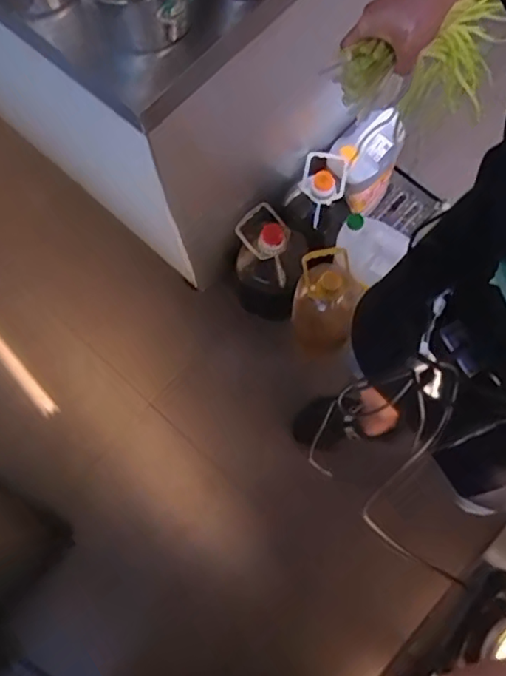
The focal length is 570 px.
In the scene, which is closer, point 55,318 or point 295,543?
point 295,543

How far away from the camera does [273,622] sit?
140.2 centimetres

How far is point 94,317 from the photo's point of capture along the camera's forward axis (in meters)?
1.529

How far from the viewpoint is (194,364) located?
5.009 ft

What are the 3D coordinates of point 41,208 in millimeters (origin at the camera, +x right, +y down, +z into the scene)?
(-566, -348, 1557)

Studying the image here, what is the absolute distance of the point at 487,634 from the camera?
0.998 m

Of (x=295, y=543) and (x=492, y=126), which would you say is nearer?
(x=295, y=543)

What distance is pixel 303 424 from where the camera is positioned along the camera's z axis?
4.425 feet

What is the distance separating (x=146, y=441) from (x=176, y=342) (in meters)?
0.266

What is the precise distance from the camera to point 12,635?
1336 millimetres

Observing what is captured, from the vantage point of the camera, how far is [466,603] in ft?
3.502

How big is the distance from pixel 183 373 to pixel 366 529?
1.991 feet

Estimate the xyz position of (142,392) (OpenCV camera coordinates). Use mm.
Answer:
(-288, 142, 1502)

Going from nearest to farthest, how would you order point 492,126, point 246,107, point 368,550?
point 246,107 → point 368,550 → point 492,126

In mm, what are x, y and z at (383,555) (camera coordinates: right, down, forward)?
(311, 515, 1346)

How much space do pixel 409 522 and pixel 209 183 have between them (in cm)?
83.8

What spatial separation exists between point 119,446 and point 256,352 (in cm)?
42.8

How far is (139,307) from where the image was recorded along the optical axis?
5.032ft

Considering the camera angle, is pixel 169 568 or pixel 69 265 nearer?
pixel 169 568

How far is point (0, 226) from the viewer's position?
5.072 ft

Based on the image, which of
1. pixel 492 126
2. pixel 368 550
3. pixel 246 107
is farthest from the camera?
pixel 492 126

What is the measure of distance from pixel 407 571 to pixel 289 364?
578mm

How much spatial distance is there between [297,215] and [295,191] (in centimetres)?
10.0
